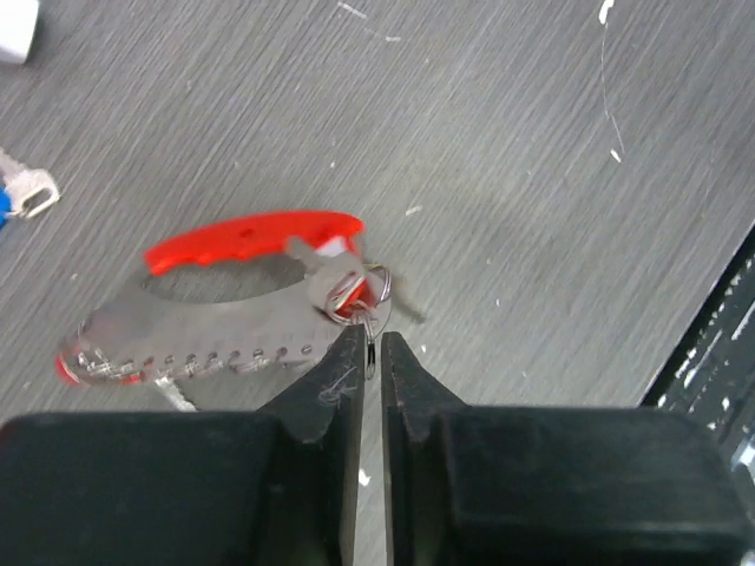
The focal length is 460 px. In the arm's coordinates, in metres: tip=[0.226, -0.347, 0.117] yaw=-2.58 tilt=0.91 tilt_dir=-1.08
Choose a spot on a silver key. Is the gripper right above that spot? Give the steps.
Silver key: at (27, 185)
Going straight down, the gripper lands at: (355, 320)
Gap right in the image ≈ -0.167 m
Gap up in the image ≈ 0.067 m
Image right, in the arm's axes = (cos(yaw), sin(yaw)) = (cos(-2.58), sin(-2.58)) = (-0.846, -0.533)
Image up, in the arm's axes = (-sin(yaw), cos(yaw)) = (0.533, -0.846)
Move = gap right × image right + gap up × image up = -0.167 × (-0.846, -0.533) + 0.067 × (0.533, -0.846) = (0.177, 0.032) m
New position = tip + move = (0.226, -0.347) + (0.177, 0.032) = (0.403, -0.315) m
Distance to move = √(0.177² + 0.032²) = 0.180 m
Lined up (within 0.02 m)? 0.180 ≥ 0.02, so no
